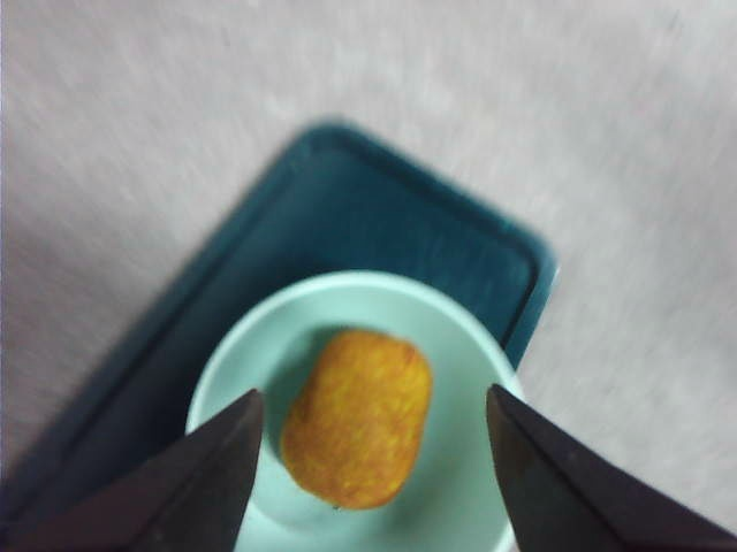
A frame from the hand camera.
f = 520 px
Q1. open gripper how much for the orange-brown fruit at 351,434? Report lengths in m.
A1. 0.051 m.

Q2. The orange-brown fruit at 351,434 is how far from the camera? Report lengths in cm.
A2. 19.5 cm.

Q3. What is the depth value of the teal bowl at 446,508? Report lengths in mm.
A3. 211 mm.

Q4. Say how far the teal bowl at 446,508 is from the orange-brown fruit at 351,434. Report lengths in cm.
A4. 5.3 cm.

